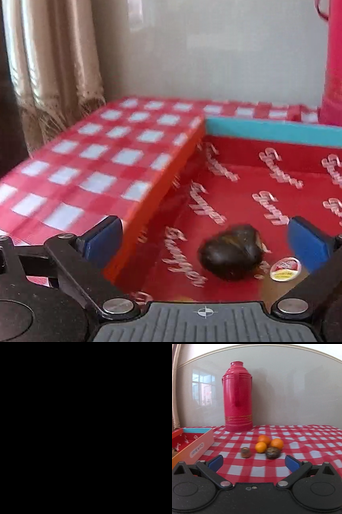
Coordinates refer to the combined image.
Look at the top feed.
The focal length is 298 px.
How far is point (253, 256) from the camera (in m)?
0.18
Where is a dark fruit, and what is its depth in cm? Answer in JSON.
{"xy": [231, 257], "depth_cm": 17.9}
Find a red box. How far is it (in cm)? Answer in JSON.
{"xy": [280, 132], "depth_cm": 30.3}
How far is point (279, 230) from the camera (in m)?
0.24
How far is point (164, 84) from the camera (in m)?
0.61
